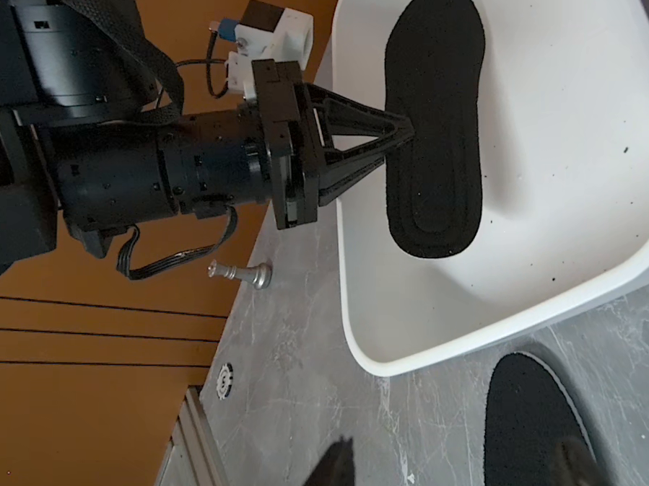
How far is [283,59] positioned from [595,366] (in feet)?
0.94

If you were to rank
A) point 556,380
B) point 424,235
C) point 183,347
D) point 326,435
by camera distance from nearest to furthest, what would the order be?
point 556,380 < point 424,235 < point 326,435 < point 183,347

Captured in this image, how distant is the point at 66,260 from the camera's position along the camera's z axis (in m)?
0.67

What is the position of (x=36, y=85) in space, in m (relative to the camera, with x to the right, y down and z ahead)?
(-0.132, -0.073, 0.272)

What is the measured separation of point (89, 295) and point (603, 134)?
2.053 ft

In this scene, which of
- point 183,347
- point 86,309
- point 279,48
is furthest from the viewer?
point 183,347

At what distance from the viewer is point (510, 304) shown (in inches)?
12.28

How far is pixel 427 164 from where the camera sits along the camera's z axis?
33.4 centimetres

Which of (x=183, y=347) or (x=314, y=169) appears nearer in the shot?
(x=314, y=169)

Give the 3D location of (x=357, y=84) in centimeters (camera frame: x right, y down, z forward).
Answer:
(3.2, -13.5, 43.6)

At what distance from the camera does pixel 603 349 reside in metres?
0.25

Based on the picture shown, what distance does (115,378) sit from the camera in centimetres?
74.5

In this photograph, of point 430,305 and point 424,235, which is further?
point 430,305

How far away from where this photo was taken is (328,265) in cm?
53.0

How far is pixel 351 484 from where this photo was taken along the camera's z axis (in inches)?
3.93

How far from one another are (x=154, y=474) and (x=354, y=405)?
1.572ft

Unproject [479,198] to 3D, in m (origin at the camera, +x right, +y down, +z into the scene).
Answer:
(0.105, -0.028, 0.313)

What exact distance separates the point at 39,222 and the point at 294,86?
0.14m

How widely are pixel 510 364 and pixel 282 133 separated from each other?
0.627 feet

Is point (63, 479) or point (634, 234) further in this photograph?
point (63, 479)

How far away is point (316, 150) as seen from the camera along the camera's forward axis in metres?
0.31

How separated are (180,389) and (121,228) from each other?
0.51m

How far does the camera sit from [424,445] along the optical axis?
0.36m
